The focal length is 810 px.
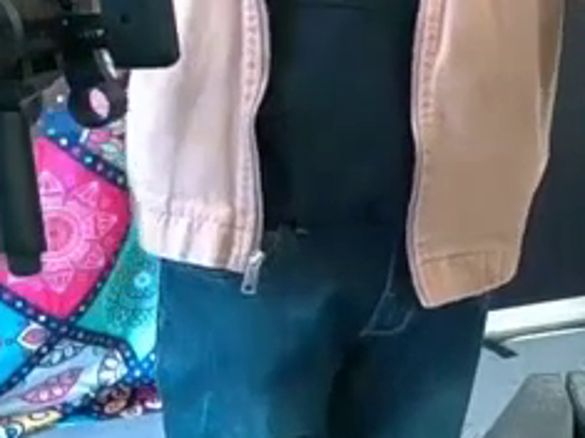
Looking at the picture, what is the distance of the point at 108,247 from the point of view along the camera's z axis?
191.3 cm

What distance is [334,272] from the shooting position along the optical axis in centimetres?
57.6

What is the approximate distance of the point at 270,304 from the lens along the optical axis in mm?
582

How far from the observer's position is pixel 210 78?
49.3 cm

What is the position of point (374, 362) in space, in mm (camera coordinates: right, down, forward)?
(66, 113, 632)

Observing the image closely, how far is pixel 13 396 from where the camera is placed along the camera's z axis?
75.17 inches

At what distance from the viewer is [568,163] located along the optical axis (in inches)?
100.47

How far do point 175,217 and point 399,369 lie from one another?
0.716 feet

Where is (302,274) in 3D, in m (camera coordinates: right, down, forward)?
(0.010, 0.040, 0.574)

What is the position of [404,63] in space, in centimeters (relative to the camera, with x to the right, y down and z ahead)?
(7.3, -9.8, 51.6)

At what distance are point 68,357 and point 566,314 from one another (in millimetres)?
1674

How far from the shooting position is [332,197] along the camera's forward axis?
54.8 centimetres

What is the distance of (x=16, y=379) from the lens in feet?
6.242

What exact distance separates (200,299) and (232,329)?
3.1cm

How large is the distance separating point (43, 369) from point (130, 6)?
1653mm

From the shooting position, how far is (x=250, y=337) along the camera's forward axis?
59.3cm
